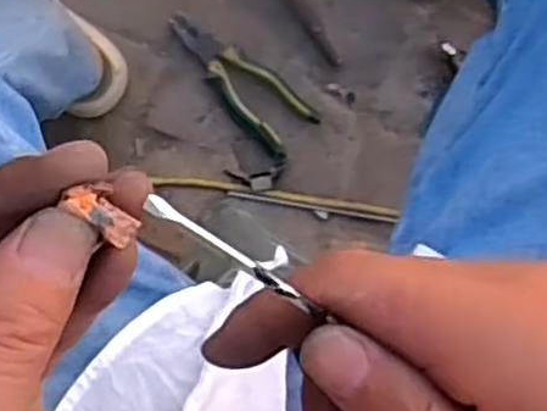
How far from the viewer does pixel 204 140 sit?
2.900 ft

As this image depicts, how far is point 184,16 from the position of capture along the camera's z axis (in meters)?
0.881

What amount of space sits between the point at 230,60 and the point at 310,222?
198 millimetres

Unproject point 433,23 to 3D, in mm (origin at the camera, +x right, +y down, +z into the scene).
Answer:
(176, -203, 902)

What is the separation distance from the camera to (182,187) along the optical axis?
877 millimetres

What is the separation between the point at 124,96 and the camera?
2.897ft

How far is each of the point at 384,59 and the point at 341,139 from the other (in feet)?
0.346

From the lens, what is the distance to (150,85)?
88.0cm

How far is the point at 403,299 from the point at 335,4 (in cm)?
76.5

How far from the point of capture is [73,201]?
0.164 metres

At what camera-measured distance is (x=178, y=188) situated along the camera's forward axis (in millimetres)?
875

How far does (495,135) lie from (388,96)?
44.7 centimetres

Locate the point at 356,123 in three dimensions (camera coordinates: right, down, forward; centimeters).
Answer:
(9.0, -9.2, 90.1)

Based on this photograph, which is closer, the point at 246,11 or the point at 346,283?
the point at 346,283

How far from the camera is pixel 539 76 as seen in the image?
456mm

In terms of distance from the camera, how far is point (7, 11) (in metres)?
0.700

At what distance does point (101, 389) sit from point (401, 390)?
0.278m

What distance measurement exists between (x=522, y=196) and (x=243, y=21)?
20.14 inches

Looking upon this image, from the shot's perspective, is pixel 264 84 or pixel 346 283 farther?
pixel 264 84

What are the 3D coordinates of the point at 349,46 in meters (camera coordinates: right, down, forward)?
(0.082, -0.177, 0.897)
